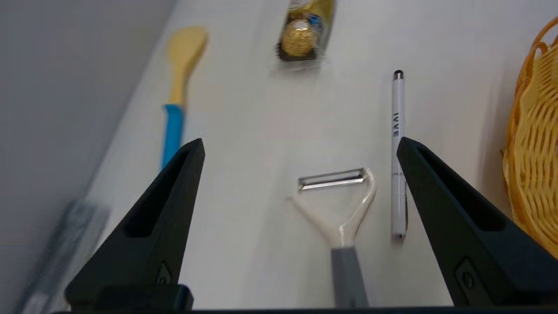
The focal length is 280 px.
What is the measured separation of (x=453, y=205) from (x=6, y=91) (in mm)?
294

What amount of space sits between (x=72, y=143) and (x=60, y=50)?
8.1 centimetres

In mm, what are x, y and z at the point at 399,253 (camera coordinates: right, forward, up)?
(86, 207, -69)

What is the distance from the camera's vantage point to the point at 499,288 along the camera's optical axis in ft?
0.22

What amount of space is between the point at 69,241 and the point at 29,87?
0.14 metres

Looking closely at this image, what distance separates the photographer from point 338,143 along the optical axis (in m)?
0.24

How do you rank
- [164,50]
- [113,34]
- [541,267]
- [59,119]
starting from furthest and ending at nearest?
[164,50] → [113,34] → [59,119] → [541,267]

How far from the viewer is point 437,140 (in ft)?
0.74

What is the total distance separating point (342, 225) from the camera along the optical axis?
0.22 m

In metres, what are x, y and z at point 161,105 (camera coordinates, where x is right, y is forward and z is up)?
(-0.129, 0.295, 0.058)

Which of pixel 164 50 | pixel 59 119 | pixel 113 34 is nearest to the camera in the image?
pixel 59 119

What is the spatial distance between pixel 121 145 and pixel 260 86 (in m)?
0.16

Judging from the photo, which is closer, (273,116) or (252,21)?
(273,116)

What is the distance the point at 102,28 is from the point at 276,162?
209 millimetres

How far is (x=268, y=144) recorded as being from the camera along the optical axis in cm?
25.6

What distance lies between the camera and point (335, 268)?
0.662 feet

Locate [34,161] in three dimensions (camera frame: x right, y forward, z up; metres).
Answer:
(-0.209, 0.234, -0.001)

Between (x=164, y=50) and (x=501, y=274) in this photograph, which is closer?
(x=501, y=274)

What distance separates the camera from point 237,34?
0.30 metres

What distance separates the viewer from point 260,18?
302 mm

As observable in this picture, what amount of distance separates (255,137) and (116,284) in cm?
20.6

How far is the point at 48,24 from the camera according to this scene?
0.735 feet

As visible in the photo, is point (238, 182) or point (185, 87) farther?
point (185, 87)
